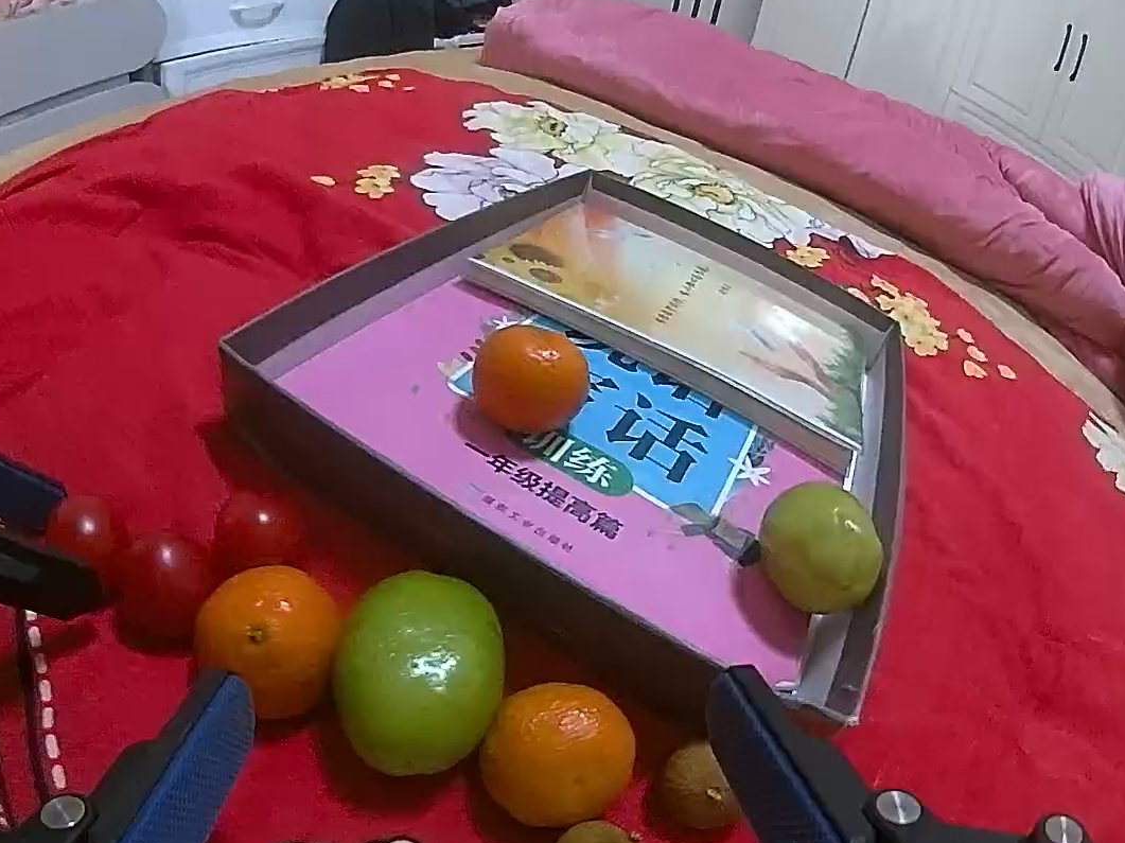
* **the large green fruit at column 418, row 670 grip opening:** 4 cm
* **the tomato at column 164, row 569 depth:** 16 cm
